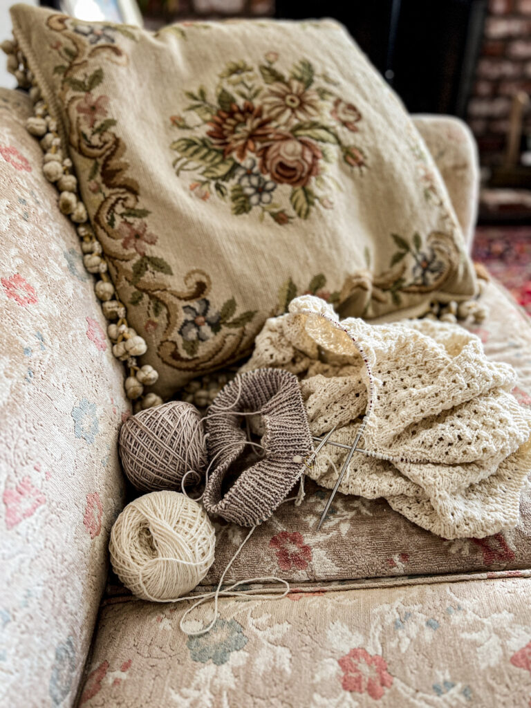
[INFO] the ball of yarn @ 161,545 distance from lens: 64.6 cm
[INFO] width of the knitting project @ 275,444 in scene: 9.4 cm
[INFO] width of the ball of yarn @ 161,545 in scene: 9.0 cm
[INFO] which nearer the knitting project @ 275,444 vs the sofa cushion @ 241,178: The knitting project
